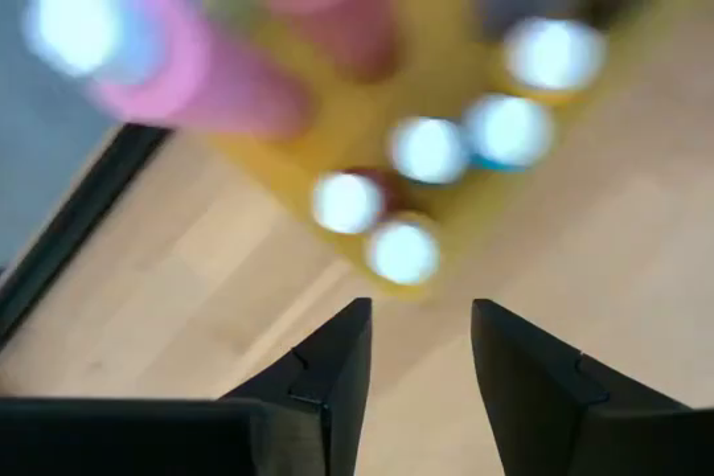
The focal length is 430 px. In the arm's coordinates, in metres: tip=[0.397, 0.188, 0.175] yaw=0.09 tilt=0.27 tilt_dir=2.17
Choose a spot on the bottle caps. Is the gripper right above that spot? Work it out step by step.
Bottle caps: pixel (403, 249)
Spot straight below the gripper: (428, 264)
Offset right in the image ~ -0.011 m
Offset up in the image ~ 0.007 m
Image right, in the arm's axes = (cos(yaw), sin(yaw)) = (cos(0.09), sin(0.09)) = (0.996, 0.090)
Image up, in the arm's axes = (-sin(yaw), cos(yaw)) = (-0.090, 0.996)
Move = offset right * image right + offset up * image up = -0.011 * (0.996, 0.090) + 0.007 * (-0.090, 0.996) = (-0.012, 0.006) m
Goal = tip + move = (0.397, 0.188) + (-0.012, 0.006) = (0.385, 0.194) m
Distance to move = sqrt((-0.012)**2 + 0.006**2) = 0.013 m
Lined up (within 0.02 m)? 0.013 < 0.02, so yes
